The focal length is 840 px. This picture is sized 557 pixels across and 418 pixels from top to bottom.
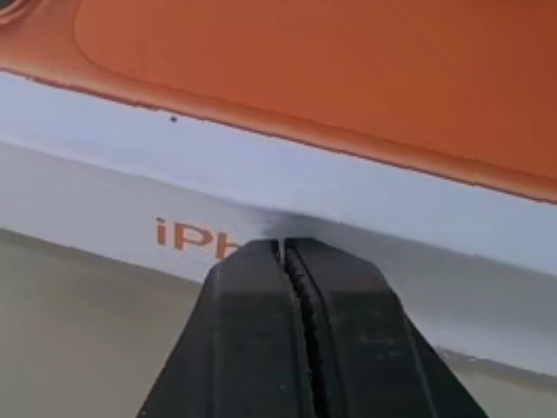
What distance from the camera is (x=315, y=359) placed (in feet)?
0.229

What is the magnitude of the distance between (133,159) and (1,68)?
0.071 feet

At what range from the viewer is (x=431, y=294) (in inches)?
4.01

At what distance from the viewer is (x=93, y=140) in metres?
0.096

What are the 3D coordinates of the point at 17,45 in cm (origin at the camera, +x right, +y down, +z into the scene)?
(-3.3, -2.1, 10.2)

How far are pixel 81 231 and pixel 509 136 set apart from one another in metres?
0.055

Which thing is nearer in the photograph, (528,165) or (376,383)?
(376,383)

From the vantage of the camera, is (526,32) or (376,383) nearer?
(376,383)

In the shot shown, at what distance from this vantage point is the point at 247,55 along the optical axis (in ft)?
0.341

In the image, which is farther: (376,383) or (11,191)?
(11,191)

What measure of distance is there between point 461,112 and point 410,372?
0.145ft

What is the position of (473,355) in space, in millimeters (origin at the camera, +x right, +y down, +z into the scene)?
(26, 20, 114)

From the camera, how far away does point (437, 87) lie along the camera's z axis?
0.105m

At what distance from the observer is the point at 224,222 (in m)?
0.098

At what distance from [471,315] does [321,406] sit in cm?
4.3

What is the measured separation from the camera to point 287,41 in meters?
0.106

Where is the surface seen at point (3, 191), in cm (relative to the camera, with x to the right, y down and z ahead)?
(-3.5, -0.2, 10.4)

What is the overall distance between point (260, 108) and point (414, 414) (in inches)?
1.84

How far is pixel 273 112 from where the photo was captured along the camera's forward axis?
0.100m

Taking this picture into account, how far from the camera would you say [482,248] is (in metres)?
0.094

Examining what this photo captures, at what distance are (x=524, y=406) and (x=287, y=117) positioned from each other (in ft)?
0.183
